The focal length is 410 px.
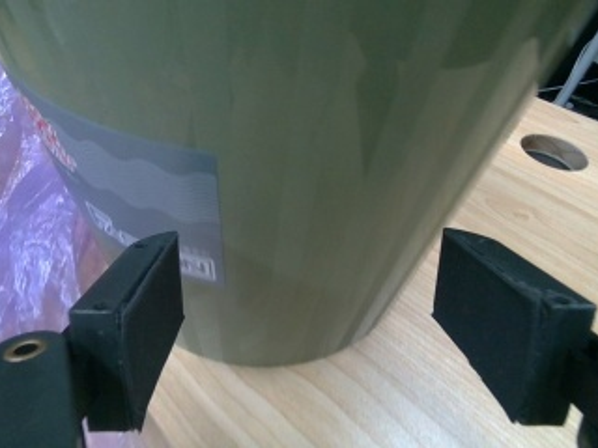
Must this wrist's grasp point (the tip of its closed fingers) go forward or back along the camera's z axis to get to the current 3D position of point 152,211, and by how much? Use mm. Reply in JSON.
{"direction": "back", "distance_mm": 22}

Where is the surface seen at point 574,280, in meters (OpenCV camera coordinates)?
(0.154, 0.032, 0.237)

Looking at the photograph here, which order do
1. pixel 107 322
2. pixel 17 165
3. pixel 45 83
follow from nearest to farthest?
pixel 107 322 < pixel 45 83 < pixel 17 165

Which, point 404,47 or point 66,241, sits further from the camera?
point 66,241

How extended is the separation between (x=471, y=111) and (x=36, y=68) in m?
0.100

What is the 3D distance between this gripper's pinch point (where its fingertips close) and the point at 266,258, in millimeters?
13

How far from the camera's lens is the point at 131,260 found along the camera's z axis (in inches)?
3.15

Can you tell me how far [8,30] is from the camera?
0.279 ft

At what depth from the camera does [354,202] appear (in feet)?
0.343

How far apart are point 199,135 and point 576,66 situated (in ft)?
6.303

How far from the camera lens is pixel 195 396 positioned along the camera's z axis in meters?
0.166

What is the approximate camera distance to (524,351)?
0.241ft

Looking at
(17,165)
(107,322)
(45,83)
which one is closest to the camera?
(107,322)

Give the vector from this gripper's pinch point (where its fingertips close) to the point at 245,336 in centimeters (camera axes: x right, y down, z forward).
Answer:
(-2.2, 3.7, 4.2)

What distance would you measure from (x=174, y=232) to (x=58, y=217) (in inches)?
6.01

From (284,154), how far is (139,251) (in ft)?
0.124

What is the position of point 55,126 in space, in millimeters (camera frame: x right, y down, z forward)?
(-64, -26, 102)

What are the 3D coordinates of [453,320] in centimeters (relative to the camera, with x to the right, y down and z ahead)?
(3.6, 2.2, 9.7)

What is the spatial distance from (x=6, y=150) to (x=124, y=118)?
201 mm

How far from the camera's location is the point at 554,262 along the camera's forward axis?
0.805 ft

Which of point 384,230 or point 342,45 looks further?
point 384,230

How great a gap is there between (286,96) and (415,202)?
4.6 cm

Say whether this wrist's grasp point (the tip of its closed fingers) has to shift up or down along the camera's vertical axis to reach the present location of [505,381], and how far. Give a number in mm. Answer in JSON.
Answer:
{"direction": "down", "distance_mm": 23}

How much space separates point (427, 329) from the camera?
0.202 meters

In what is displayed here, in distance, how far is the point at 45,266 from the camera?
0.635ft

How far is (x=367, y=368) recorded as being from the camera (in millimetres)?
184

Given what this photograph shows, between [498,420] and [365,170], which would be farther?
[498,420]
